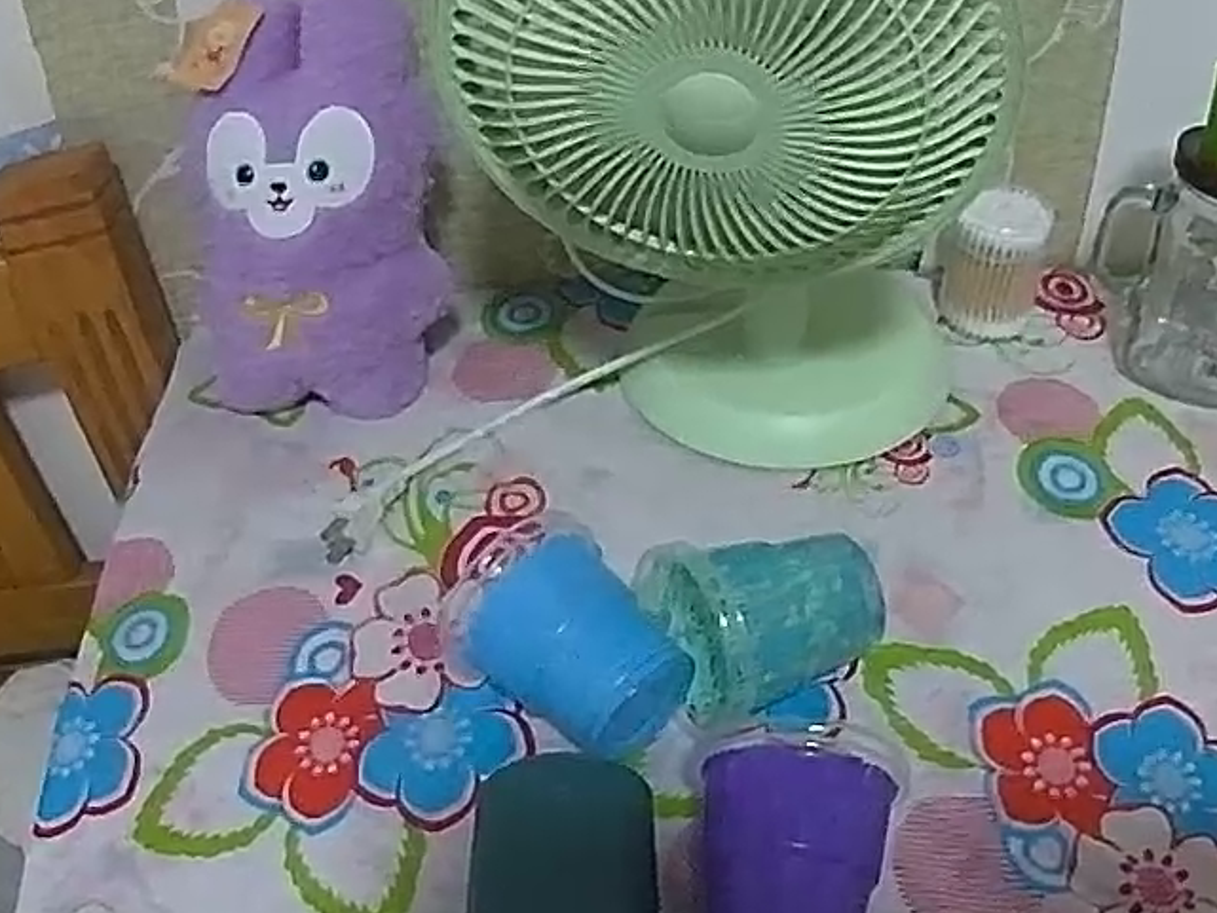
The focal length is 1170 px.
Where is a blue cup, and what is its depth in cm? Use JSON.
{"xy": [578, 638], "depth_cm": 43.2}
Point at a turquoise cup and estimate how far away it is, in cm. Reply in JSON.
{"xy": [767, 615], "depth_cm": 43.3}
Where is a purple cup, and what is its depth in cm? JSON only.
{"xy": [790, 866], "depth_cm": 37.2}
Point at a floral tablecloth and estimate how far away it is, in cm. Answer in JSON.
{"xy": [1200, 638], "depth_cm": 50.1}
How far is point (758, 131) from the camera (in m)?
0.38
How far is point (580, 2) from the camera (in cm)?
34.5
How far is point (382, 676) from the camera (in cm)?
48.7
